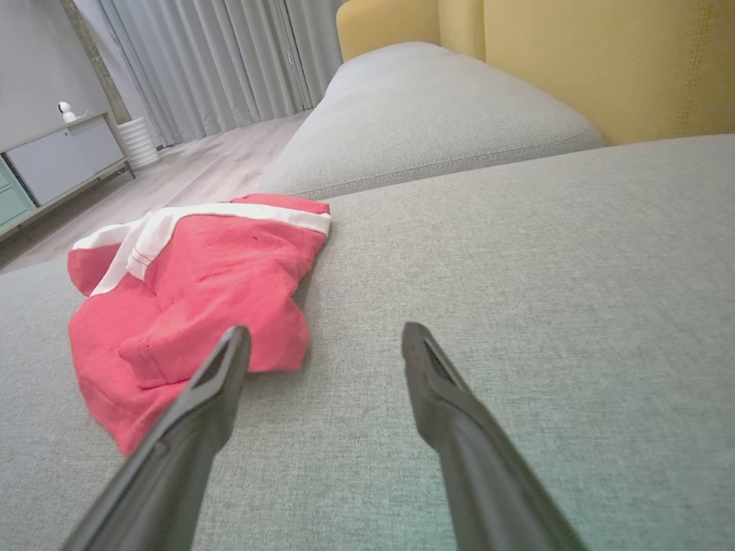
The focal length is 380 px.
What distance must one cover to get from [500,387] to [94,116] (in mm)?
3164

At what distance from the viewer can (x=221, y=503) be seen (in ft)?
0.482

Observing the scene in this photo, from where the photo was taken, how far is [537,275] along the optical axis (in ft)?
0.751

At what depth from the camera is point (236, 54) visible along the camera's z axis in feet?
10.859

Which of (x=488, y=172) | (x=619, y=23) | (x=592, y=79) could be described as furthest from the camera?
(x=592, y=79)

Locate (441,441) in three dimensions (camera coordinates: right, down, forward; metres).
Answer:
(0.015, 0.035, 0.078)

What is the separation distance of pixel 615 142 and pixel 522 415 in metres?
0.596

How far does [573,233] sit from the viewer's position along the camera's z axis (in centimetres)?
25.9

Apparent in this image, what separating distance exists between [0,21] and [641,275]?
3565 mm

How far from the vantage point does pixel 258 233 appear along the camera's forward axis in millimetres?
247

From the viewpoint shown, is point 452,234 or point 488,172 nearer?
point 452,234

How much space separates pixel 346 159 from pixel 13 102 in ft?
9.444

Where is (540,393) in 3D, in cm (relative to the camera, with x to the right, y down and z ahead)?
(7.4, 5.1, 16.7)

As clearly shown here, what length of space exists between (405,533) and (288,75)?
12.495 feet

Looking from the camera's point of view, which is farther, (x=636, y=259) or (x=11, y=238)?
(x=11, y=238)

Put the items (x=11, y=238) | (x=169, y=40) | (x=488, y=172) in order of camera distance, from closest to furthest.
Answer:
(x=488, y=172), (x=11, y=238), (x=169, y=40)

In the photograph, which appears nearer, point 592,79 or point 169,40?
point 592,79

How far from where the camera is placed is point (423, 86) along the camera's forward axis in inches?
35.71

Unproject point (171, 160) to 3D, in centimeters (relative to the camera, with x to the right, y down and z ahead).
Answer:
(-162.0, -95.9, 302.1)

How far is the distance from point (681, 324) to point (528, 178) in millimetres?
199

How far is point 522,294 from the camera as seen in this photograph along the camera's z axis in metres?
0.218

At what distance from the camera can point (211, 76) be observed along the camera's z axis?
3.384m

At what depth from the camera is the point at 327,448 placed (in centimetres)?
16.0
